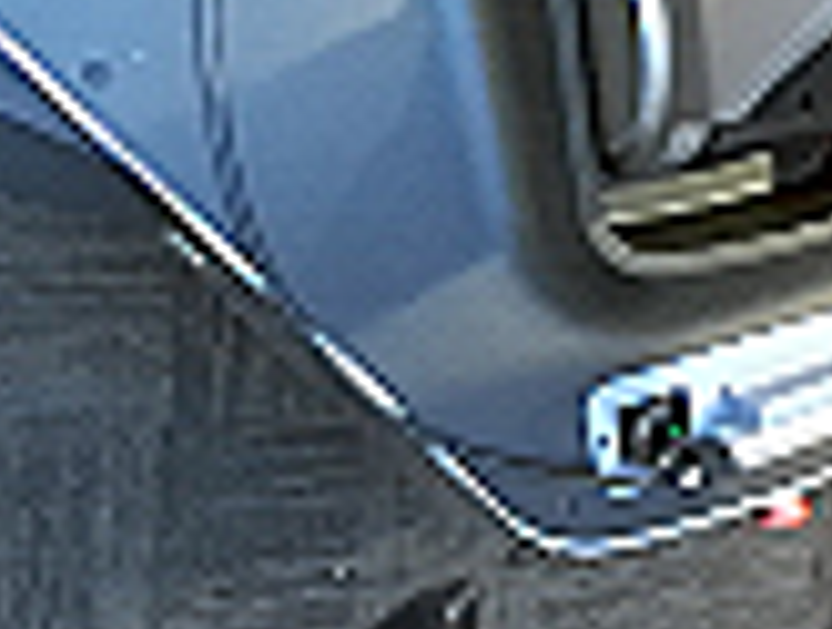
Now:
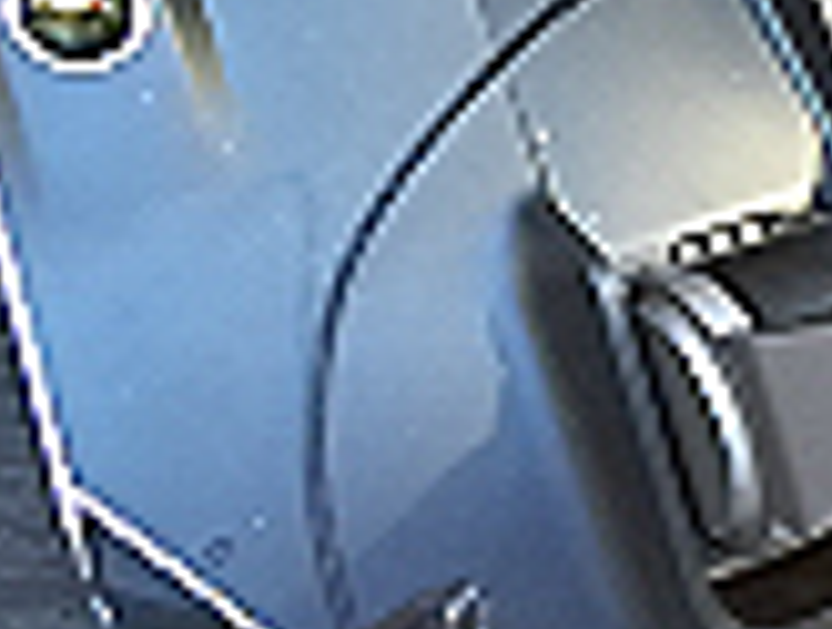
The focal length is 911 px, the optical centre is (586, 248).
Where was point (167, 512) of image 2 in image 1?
[37, 21]
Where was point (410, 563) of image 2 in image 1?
[302, 130]
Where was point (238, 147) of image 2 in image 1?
out of view
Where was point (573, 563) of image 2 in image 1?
[468, 163]
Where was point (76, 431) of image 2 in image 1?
out of view
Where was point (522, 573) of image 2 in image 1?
[416, 163]
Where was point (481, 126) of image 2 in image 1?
out of view
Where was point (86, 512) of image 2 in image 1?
out of view
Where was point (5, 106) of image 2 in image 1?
out of view
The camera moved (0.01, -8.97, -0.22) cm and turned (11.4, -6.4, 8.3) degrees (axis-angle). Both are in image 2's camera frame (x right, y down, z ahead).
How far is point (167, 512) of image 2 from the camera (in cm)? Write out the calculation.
In image 1: (37, 21)
Lens distortion: small
Corrected for the turn = (37, 21) rotated by (-11.4, 6.4, -8.3) degrees = (165, 281)
Shift in y = 281 - 512 = -231 px
Pixels from centre = 281 - 248 = 33 px
Depth = (focal length · move down - pixels from centre · move ahead) / shift = (911 · (-8.97) - 33 · (-0.22)) / (-231) = (-8171.67 - (-7.26)) / (-231) = -8164.41 / (-231) = 35.3 cm
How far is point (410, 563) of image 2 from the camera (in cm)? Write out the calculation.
In image 1: (302, 130)
Lens distortion: small
Corrected for the turn = (302, 130) rotated by (-11.4, 6.4, -8.3) degrees = (410, 346)
Shift in y = 346 - 563 = -217 px
Pixels from centre = 346 - 248 = 98 px
Depth = (focal length · move down - pixels from centre · move ahead) / shift = (911 · (-8.97) - 98 · (-0.22)) / (-217) = (-8171.67 - (-21.56)) / (-217) = -8150.11 / (-217) = 37.6 cm
